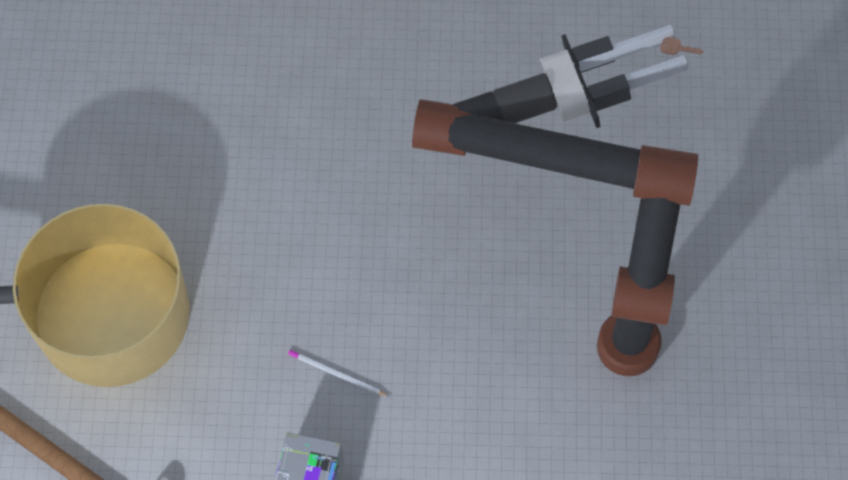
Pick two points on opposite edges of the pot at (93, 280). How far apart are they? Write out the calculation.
True span ≈ 22.4 cm
Edge pixels: (45, 224), (164, 363)
Apparent span = sqrt((164 - 45)^2 + (363 - 224)^2) = 183 px
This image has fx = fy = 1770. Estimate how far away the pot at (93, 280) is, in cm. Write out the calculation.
Depth = focal length * true span / apparent span = 1770 * 22.4 / 183 = 216.7 cm
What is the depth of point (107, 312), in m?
2.225
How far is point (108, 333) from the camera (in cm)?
221.3
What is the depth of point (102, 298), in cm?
223.2
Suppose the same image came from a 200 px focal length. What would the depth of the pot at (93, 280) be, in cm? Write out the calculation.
Depth = focal length * true span / apparent span = 200 * 22.4 / 183 = 24.5 cm
